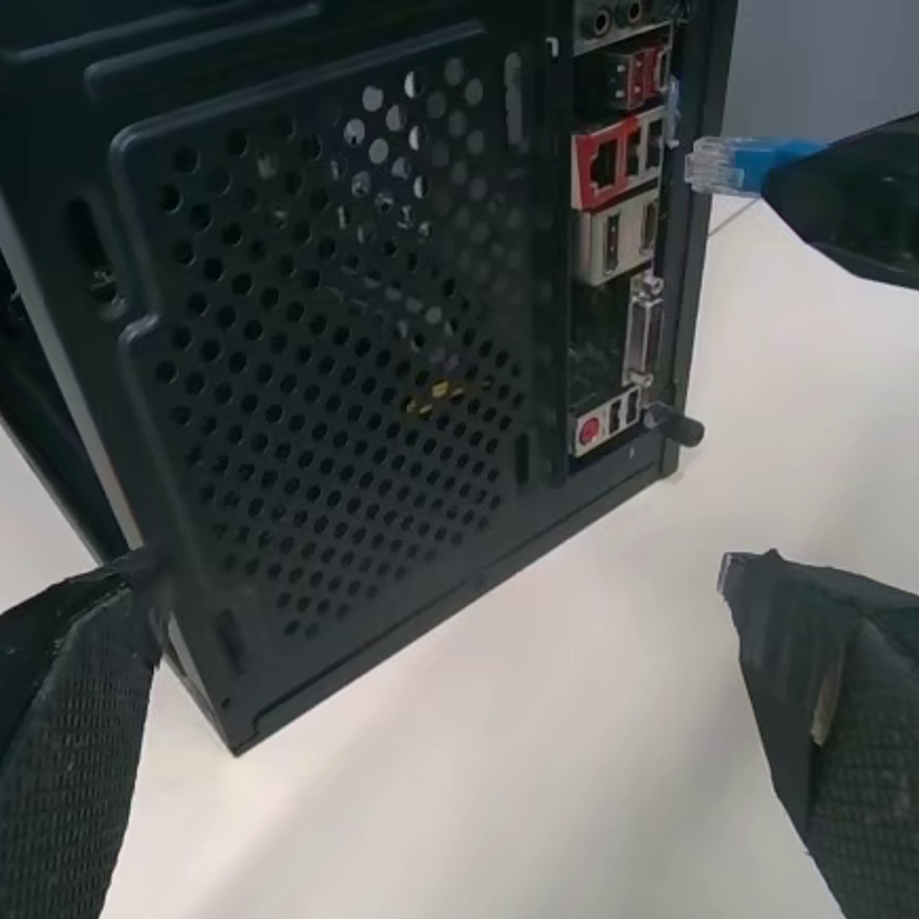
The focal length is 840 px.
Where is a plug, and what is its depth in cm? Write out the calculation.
Position in the image: (734, 152)
Edges: (755, 197), (757, 140)
Apparent span = sqrt((757 - 755)**2 + (197 - 140)**2) = 57 px
True span ~ 1.3 cm
Depth = focal length * true span / apparent span = 840 * 1.3 / 57 = 19.2 cm
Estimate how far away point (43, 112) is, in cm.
13.5
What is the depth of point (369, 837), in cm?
21.9
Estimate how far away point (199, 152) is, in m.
0.15
